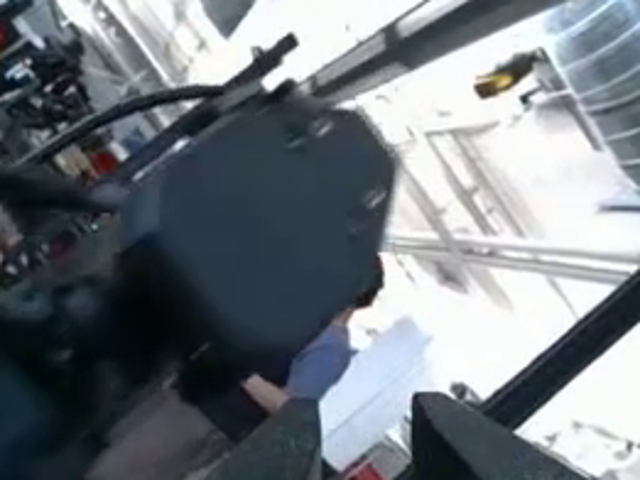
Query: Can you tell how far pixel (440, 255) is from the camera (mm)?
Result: 3838 millimeters
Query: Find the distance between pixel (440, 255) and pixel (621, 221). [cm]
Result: 120.7 centimeters
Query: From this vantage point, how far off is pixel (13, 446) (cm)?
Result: 19.2 centimeters
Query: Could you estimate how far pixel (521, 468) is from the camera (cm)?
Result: 7.8 centimeters
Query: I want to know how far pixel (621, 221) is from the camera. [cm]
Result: 272.3 centimeters
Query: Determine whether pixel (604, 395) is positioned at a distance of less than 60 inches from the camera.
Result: No
